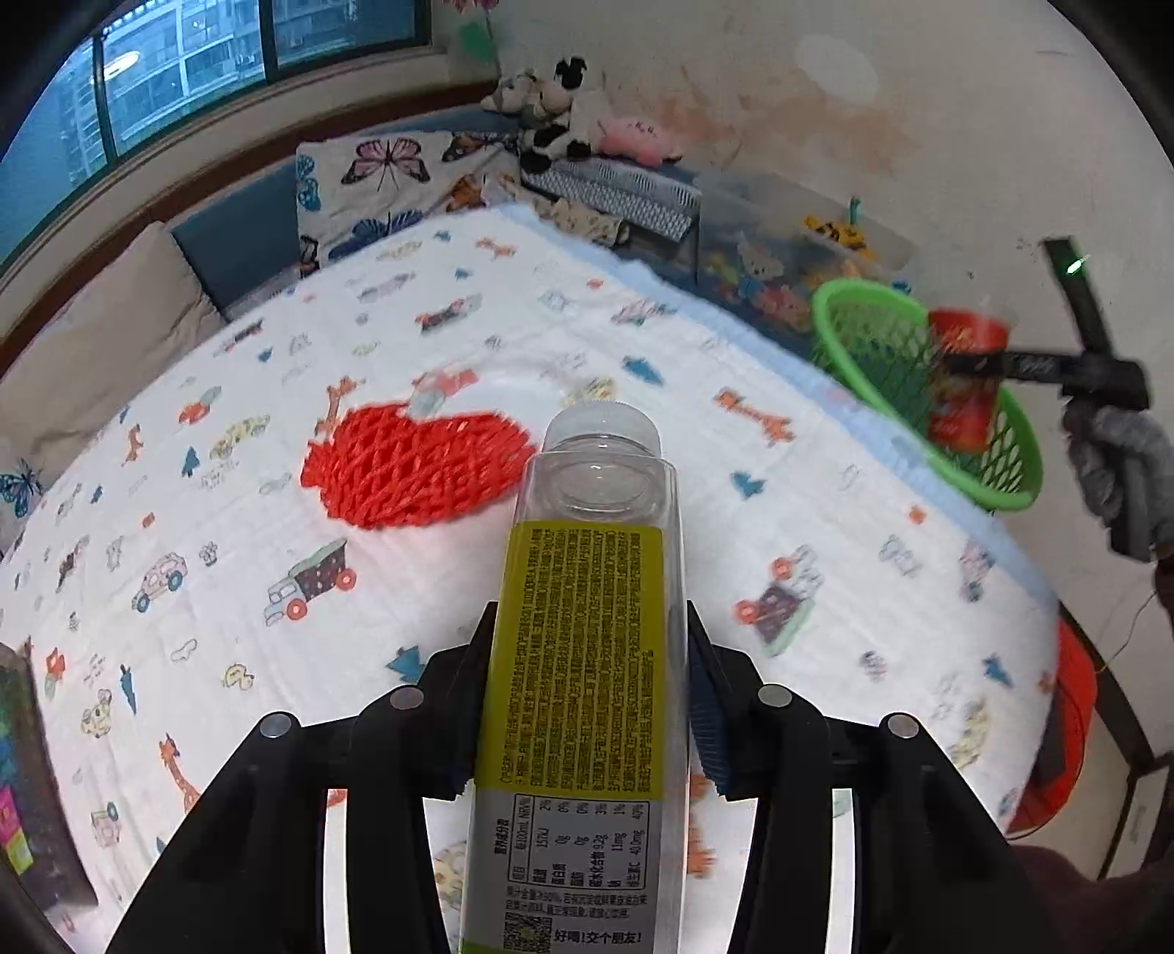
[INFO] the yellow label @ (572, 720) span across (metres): 0.036
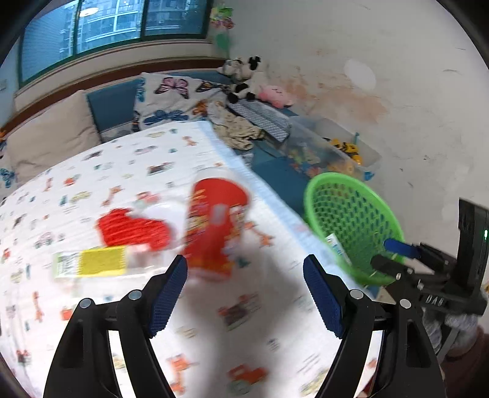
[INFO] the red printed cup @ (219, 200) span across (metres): 0.062
